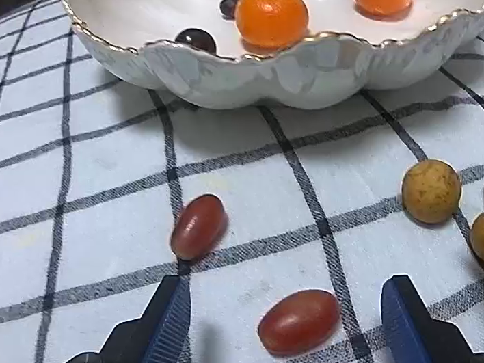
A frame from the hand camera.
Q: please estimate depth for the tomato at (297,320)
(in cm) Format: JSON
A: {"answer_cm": 13.4}
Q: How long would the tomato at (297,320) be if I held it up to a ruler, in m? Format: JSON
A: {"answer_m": 0.030}
